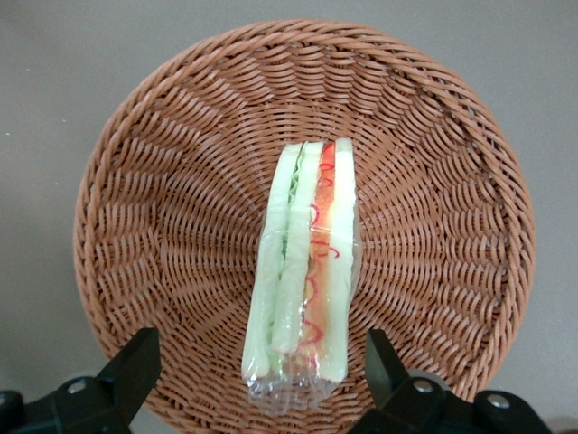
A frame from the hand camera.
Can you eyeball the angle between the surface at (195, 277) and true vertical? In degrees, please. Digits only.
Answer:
87
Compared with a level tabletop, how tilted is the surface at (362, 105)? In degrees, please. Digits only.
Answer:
56
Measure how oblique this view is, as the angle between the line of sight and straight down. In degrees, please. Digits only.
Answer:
8
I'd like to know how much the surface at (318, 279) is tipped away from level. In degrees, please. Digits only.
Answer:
32
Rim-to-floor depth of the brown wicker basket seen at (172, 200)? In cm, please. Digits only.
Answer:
5
